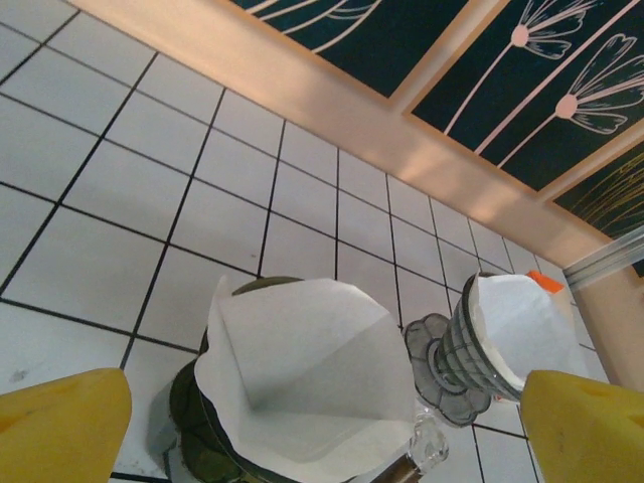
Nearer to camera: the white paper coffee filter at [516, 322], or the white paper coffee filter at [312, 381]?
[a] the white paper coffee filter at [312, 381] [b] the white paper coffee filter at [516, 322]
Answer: [a] the white paper coffee filter at [312, 381]
